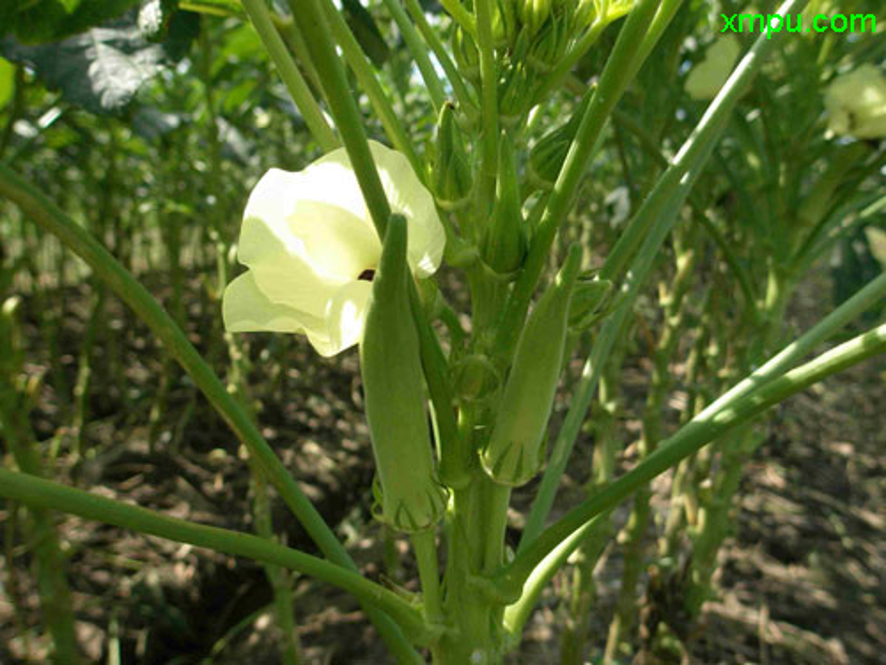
> nearer the camera? the green stem at (429, 575) or the green okra pod at (399, 396)
Tell me briefly.
Looks like the green okra pod.
> What's the distance from my viewpoint to pixel (401, 472)? Tell me briefly.
Roughly 30.7 cm from the viewpoint.
> Estimate the camera's range to pixel (314, 194). Tell me briefly.
Depth: 30.4 cm.
> Pixel (551, 359) is how far from the camera? Tell me briefly.
30.5 cm.
> Estimate the camera's range to the cream-colored flower at (323, 249). Tell me briefly.
Roughly 30.7 cm.
